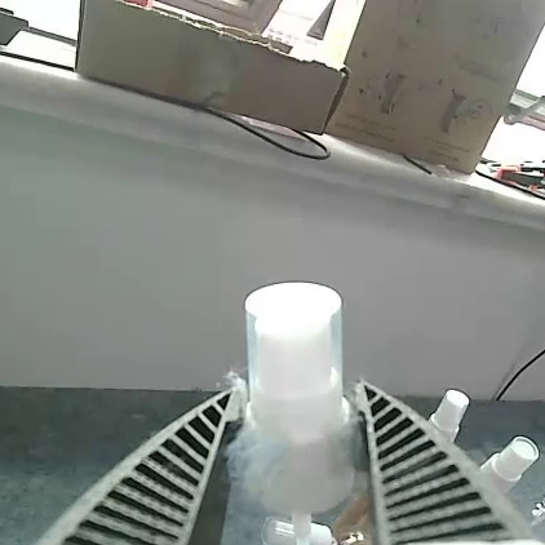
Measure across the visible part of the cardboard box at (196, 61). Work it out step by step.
Physical size ≈ 18.4 cm
Endpoints: (79, 32), (339, 97)
Size in pixels = sqrt((339 - 79)^2 + (97 - 32)^2) = 268 px
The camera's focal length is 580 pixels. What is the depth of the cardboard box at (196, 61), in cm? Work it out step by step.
Distance = focal length * physical size / size in pixels = 580 * 18.4 / 268 = 39.8 cm
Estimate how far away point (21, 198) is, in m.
0.44
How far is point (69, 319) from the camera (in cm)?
50.1
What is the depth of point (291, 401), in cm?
11.9
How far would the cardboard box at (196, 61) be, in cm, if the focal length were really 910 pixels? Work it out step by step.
Distance = focal length * physical size / size in pixels = 910 * 18.4 / 268 = 62.5 cm
